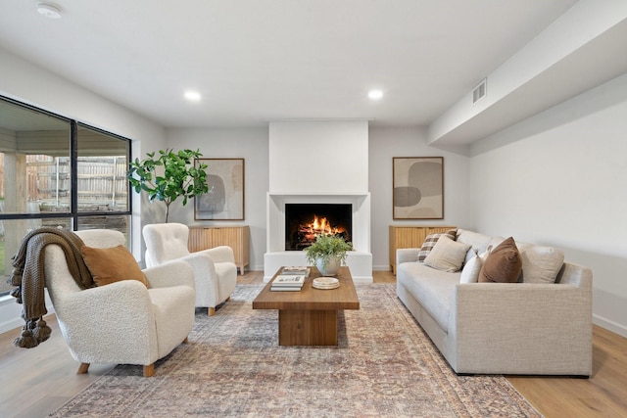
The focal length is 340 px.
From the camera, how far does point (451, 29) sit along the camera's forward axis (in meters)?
2.54

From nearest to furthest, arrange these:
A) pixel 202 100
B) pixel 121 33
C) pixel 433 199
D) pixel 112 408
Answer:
pixel 112 408 → pixel 121 33 → pixel 202 100 → pixel 433 199

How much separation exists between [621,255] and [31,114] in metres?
5.51

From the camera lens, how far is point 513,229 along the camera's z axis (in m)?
4.29

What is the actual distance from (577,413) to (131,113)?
5450mm

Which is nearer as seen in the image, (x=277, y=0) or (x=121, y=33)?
(x=277, y=0)

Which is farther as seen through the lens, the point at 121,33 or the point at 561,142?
the point at 561,142

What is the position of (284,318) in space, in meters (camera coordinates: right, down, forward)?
(-0.22, 0.84, 2.57)

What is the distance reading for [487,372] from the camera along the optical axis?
2.07 meters

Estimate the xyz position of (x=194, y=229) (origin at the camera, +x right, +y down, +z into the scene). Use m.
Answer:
(-1.85, 0.32, 5.25)

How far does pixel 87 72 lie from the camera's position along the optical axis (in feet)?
11.0

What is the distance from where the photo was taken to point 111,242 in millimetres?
2512

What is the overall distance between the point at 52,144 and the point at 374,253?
15.0 ft

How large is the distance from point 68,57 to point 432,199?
16.6 feet

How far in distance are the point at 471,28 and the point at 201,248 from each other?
4433 millimetres

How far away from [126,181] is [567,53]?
5.19m

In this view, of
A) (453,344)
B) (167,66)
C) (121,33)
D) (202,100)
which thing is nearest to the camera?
(453,344)

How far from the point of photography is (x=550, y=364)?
204 centimetres

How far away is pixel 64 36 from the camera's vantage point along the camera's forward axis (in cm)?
263

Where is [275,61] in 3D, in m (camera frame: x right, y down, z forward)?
(-0.34, -1.35, 3.08)

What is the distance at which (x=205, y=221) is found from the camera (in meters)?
5.69

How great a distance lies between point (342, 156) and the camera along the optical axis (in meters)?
5.10

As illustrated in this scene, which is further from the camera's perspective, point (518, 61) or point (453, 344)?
point (518, 61)
